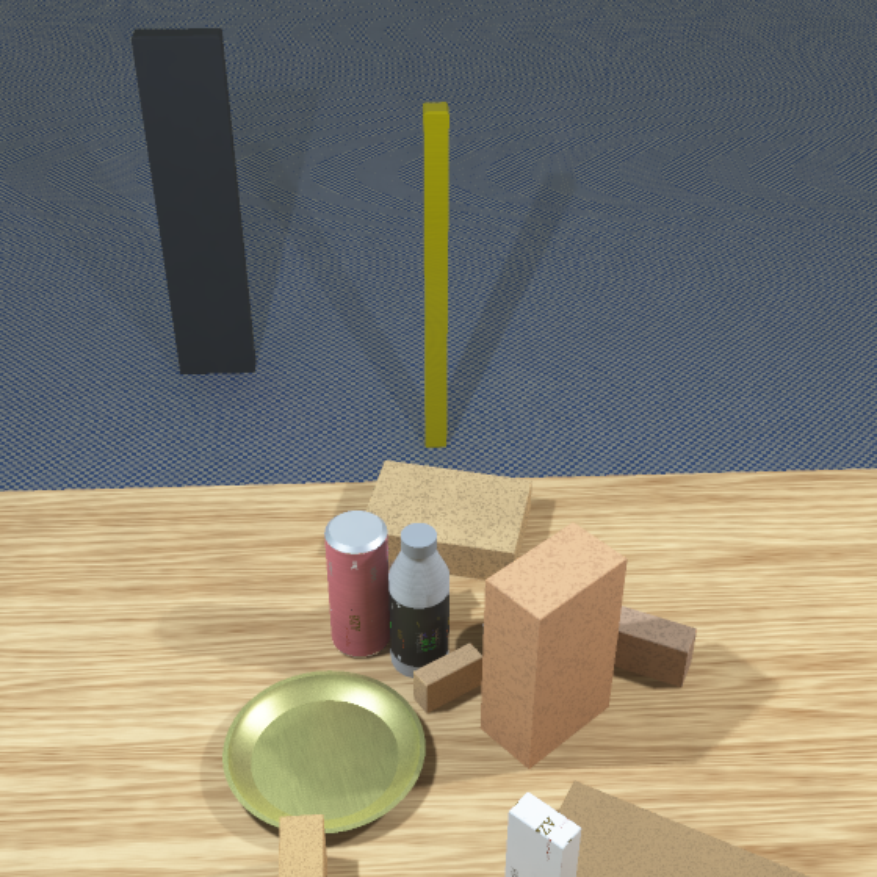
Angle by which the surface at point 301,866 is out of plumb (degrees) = 90 deg
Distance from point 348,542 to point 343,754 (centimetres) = 17 cm
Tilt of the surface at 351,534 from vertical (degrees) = 90 deg
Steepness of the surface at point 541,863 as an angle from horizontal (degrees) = 90 deg
